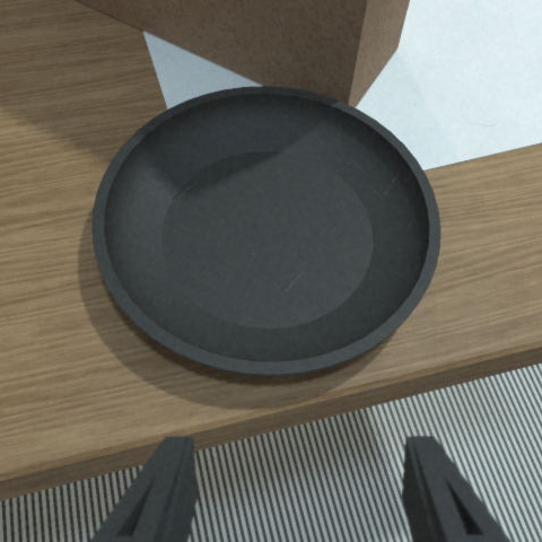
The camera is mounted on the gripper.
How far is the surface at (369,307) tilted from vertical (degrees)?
65°.
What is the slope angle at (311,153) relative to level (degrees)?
19°.
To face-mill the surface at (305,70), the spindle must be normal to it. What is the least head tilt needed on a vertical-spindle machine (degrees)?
90°.
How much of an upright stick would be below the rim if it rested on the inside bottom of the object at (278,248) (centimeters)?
1.6 cm.
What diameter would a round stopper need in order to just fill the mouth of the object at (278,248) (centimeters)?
13.5 cm.
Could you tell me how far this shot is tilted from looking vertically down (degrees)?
30°.
